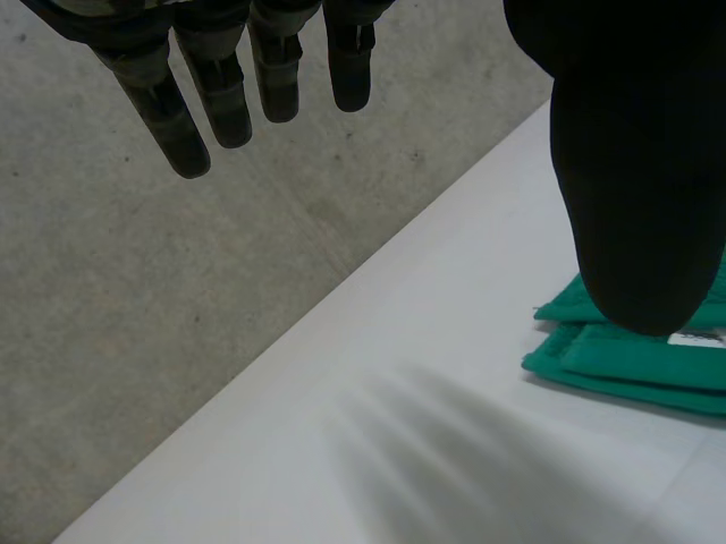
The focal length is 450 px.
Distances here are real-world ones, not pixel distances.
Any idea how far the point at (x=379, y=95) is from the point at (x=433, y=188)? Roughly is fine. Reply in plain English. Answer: The distance is about 0.17 m.
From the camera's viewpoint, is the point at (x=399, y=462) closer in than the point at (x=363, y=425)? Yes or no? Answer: yes
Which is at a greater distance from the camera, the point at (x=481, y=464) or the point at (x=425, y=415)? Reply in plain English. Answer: Probably the point at (x=425, y=415).
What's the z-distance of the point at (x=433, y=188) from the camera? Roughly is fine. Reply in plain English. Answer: Roughly 0.74 m from the viewpoint.
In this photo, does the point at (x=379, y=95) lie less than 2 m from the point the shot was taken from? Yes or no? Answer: yes
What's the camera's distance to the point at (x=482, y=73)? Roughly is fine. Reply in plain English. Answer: Roughly 0.76 m from the viewpoint.
